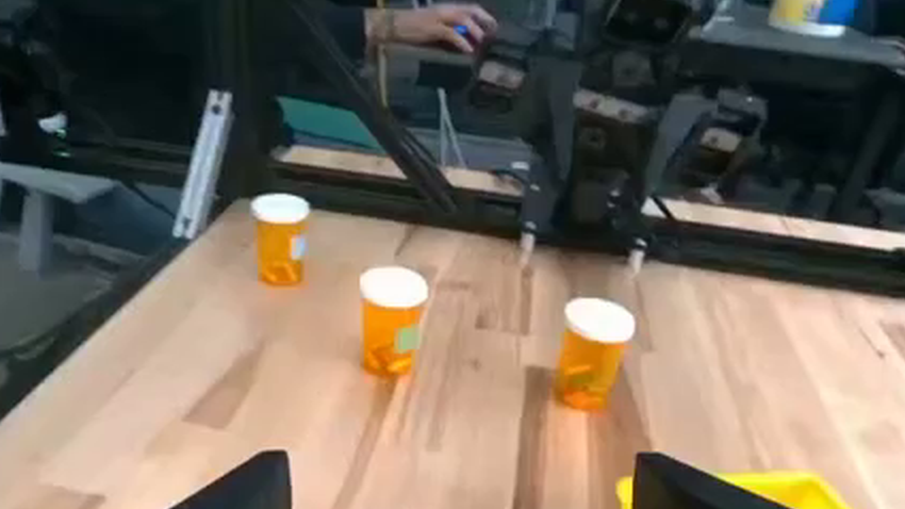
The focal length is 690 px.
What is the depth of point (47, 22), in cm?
70.7
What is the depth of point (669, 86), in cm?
43.0
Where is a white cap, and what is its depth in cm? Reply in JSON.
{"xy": [599, 318], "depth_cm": 45.9}
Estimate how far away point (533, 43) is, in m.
0.42
